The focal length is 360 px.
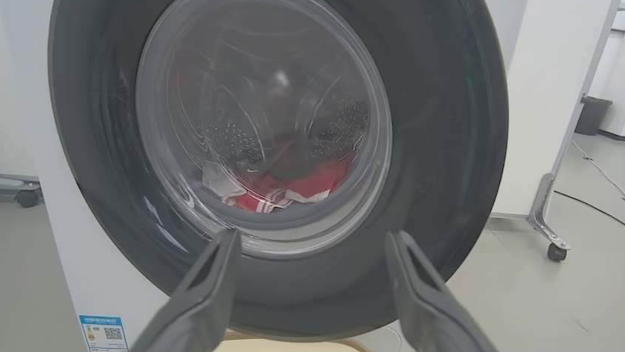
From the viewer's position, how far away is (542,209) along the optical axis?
4.025 feet

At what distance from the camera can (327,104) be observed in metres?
0.49

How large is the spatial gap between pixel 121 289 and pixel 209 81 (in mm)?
333

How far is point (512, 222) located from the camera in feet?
4.45

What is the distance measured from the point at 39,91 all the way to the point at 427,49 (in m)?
0.44

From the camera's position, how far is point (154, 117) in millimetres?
471

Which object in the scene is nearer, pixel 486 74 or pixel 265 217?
pixel 486 74

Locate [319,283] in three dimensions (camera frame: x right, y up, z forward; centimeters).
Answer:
(0.8, -11.6, 38.1)

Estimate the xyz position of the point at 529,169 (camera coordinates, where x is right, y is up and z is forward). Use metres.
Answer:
(0.700, 0.021, 1.162)

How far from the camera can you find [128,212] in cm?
46.0

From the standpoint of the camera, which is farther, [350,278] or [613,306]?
[613,306]

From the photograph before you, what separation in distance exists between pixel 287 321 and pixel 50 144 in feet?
1.20

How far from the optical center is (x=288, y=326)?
397 mm

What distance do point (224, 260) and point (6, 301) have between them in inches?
38.06

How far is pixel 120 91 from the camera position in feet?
1.43

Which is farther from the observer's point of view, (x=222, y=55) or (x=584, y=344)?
(x=584, y=344)

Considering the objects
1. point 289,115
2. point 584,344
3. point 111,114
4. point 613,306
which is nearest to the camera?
point 111,114

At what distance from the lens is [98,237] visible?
505 mm

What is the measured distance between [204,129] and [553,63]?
99.9 cm

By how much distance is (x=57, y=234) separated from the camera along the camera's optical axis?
1.659 ft

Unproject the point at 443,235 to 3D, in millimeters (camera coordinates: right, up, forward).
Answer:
(117, -54, 320)

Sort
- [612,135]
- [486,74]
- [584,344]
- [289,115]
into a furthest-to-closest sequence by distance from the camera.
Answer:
[612,135], [584,344], [289,115], [486,74]

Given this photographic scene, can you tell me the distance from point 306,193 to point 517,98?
0.84 m
